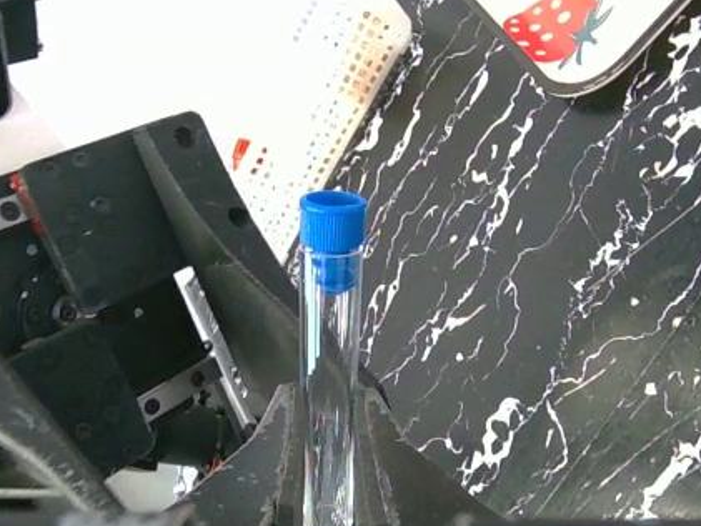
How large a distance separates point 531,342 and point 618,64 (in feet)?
0.560

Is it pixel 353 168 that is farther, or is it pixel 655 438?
pixel 353 168

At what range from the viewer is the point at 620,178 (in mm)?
384

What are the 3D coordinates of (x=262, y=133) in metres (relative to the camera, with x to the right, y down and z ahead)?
(-0.091, -0.131, 0.680)

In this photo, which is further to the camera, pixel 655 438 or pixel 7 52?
pixel 655 438

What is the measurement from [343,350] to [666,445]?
0.814 ft

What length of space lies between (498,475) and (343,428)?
0.904ft

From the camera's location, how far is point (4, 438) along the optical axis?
0.149m

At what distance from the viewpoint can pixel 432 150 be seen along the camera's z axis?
533 millimetres

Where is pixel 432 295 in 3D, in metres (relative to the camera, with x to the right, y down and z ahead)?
(0.060, 0.025, 0.482)

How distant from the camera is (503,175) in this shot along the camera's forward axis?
0.460 meters

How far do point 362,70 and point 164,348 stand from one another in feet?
1.398

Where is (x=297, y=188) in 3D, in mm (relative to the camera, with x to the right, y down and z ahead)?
(-53, -72, 654)

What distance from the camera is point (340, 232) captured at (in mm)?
123

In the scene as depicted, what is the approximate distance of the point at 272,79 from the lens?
66.2 centimetres

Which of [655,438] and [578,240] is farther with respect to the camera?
[578,240]

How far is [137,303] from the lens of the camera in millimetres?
219

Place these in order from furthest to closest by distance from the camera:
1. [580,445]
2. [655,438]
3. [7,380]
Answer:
[580,445] → [655,438] → [7,380]

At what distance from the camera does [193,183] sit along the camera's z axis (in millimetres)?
211

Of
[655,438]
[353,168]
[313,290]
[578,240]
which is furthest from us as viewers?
[353,168]

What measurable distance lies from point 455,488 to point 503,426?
32.7 cm

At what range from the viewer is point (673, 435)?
0.313 metres

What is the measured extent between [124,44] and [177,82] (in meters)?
0.071
